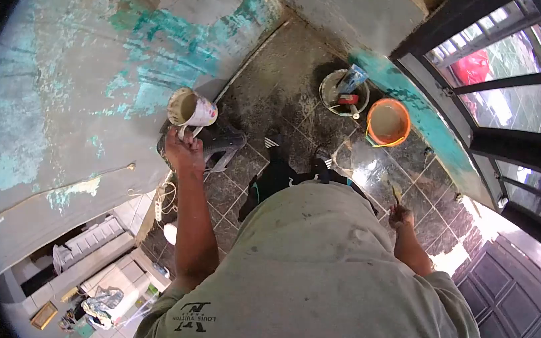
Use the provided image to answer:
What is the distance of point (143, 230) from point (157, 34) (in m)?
2.100

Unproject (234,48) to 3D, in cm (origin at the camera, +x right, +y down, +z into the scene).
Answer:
(-23.3, -73.1, 108.6)

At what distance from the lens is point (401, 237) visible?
1.690 feet

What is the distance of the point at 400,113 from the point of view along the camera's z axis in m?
1.010

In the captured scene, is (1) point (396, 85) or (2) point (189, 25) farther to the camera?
(1) point (396, 85)

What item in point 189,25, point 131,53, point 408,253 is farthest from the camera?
point 189,25

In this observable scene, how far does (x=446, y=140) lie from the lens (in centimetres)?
88.6

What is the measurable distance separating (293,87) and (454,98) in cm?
102.3

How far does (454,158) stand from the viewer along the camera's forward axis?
948 mm

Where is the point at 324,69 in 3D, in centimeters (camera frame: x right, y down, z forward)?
(35.8, -67.3, 123.4)

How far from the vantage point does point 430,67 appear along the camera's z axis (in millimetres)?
636

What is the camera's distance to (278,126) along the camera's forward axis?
4.568ft

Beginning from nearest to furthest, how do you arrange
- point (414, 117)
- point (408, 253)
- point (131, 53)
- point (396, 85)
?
point (408, 253) < point (131, 53) < point (396, 85) < point (414, 117)

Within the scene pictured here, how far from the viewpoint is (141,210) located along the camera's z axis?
1844 millimetres

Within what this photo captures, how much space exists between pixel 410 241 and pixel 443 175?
124.5 centimetres

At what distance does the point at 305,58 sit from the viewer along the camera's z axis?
1243mm

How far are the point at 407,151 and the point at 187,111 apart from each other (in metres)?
1.404

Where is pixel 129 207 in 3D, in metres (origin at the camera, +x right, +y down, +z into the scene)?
(-1.582, 0.425, 1.872)

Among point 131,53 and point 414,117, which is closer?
point 131,53

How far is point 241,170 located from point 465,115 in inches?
60.30

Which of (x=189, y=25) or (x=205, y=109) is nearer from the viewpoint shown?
(x=205, y=109)

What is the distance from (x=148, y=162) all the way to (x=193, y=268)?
118.5 centimetres

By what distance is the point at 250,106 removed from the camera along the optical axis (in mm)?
1408
